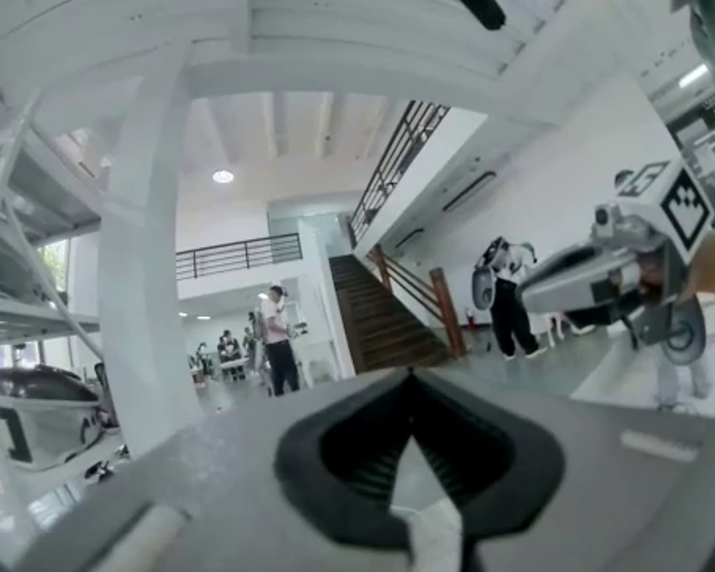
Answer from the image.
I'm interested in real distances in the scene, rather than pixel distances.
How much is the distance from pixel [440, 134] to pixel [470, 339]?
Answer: ~334 cm
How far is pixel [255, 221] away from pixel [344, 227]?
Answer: ~266 cm
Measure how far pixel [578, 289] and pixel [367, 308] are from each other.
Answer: ~443 cm
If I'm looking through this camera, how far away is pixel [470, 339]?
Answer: ~388 cm
